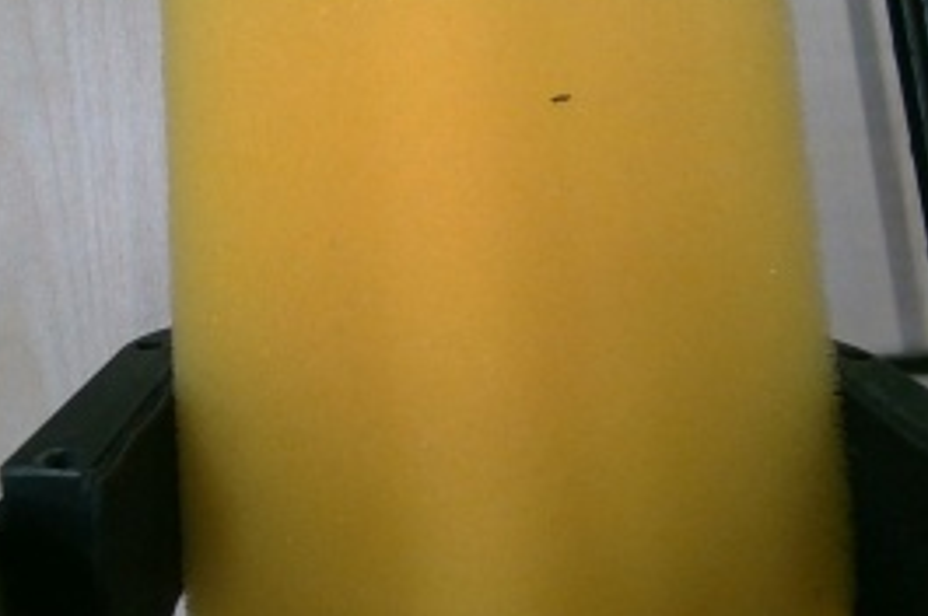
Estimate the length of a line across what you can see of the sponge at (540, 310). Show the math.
Physical span ≈ 6.5 cm
Edge pixels: (177, 321), (821, 302)
Span in pixels = sqrt((821 - 177)^2 + (321 - 302)^2) = 644 px
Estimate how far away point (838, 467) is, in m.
0.076
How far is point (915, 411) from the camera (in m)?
0.073
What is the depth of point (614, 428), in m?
0.067
